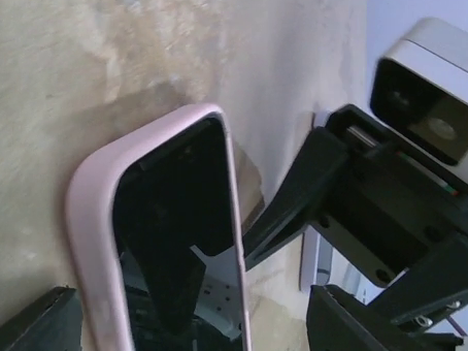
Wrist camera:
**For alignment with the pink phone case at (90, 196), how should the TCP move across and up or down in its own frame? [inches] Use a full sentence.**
Lining up the fingers on the pink phone case means moving them 0.9 inches to the left and 1.0 inches up.

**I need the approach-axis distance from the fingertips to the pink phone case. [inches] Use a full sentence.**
Along the gripper's pointing direction, the pink phone case lies ahead of the fingertips by 0.4 inches.

